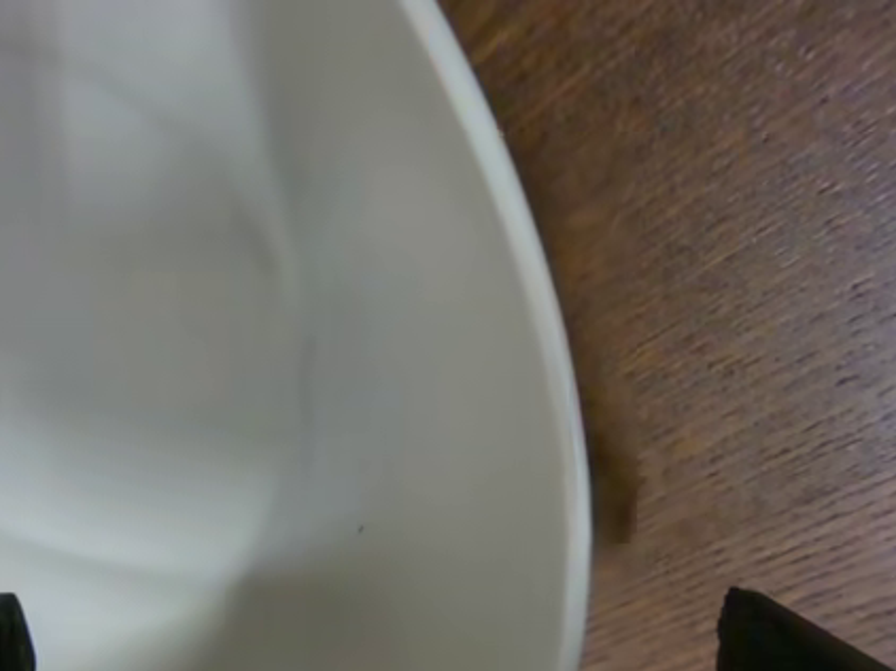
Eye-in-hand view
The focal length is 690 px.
Question: What lateral offset separates the bowl at x=111, y=319 from the gripper's fingertips? Measure in mm. Just the number. Count left as positive.
Answer: +45

Question: Please estimate how far the bowl at x=111, y=319 lies ahead of the gripper tips along its pointing axis. Measure in mm. Just the number.
Answer: 46

Question: Robot, how far up or down in your own frame do you need to shift to line up with the bowl at x=111, y=319? Measure in mm. Just the number. Positive means down.
Answer: -29

